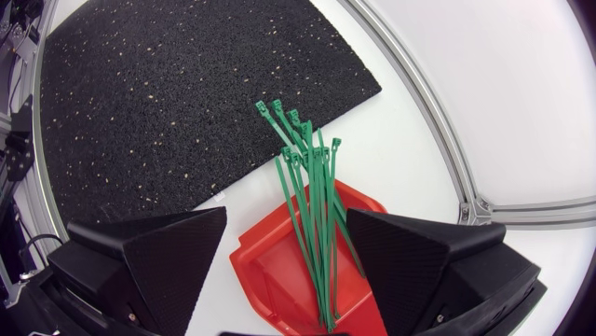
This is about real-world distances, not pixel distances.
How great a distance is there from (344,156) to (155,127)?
0.897ft

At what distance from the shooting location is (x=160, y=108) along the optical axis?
0.811 ft

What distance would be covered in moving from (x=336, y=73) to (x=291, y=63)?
73 millimetres

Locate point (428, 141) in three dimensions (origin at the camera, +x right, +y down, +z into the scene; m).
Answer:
(0.282, -0.033, 0.362)

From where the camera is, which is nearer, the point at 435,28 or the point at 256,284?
the point at 256,284

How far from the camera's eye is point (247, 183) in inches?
10.73

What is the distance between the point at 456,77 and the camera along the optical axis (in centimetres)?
28.6

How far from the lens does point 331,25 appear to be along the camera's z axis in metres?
0.328

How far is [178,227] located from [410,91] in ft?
1.448

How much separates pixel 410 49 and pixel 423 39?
0.039 meters

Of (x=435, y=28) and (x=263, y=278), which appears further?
(x=435, y=28)

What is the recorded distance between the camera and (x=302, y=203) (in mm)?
211

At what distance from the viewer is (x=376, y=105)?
13.32 inches

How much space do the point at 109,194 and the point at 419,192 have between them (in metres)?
0.510

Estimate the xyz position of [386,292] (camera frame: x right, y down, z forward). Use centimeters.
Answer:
(3.8, 5.3, 6.4)

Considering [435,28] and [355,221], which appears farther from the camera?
[435,28]

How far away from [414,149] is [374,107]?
0.373 ft

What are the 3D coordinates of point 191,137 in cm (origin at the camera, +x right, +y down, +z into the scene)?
(-12.6, -2.6, 25.2)

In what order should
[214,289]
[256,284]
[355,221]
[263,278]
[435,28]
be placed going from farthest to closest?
[435,28] → [214,289] → [263,278] → [256,284] → [355,221]

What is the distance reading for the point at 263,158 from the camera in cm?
27.0

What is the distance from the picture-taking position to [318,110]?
297mm

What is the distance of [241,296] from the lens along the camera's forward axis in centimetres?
24.8

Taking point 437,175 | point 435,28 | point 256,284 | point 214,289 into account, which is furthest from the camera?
point 437,175
